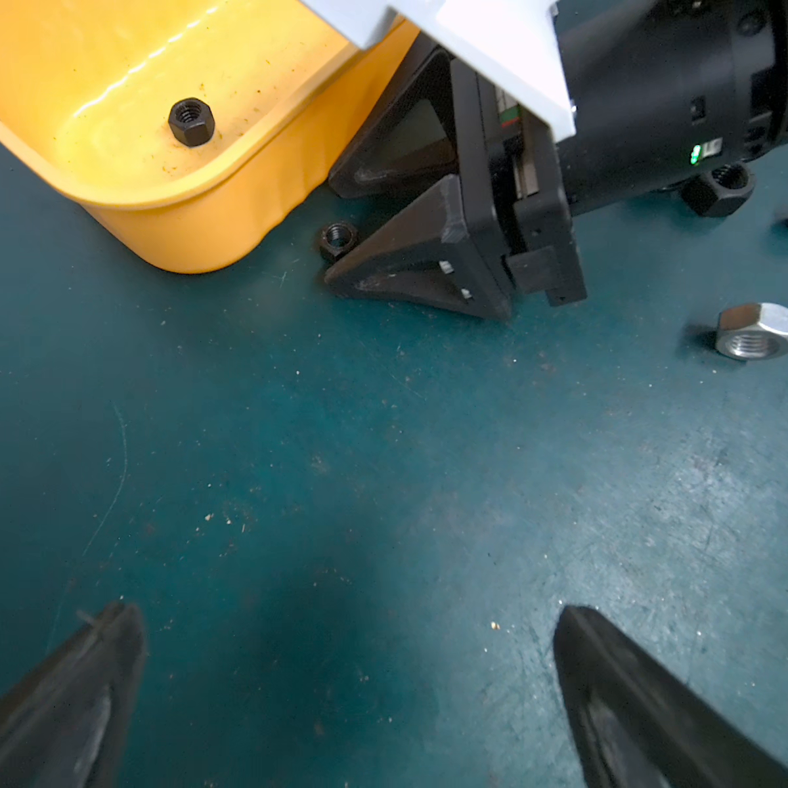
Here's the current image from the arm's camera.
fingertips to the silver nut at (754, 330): 0.161 meters to the right, 0.026 meters up and 0.102 meters forward
